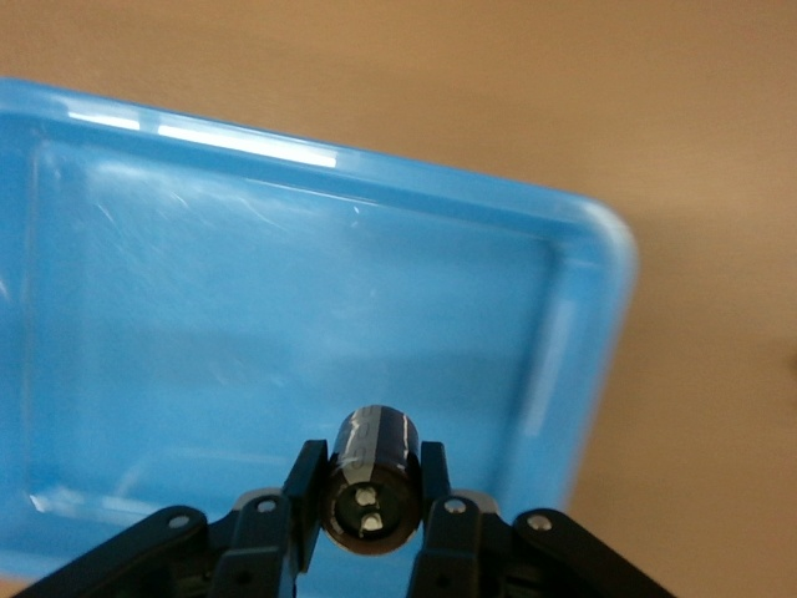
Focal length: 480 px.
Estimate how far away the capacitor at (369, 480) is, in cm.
13.0
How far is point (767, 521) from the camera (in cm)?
31.2
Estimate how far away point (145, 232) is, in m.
0.256
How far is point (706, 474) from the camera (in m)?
0.303
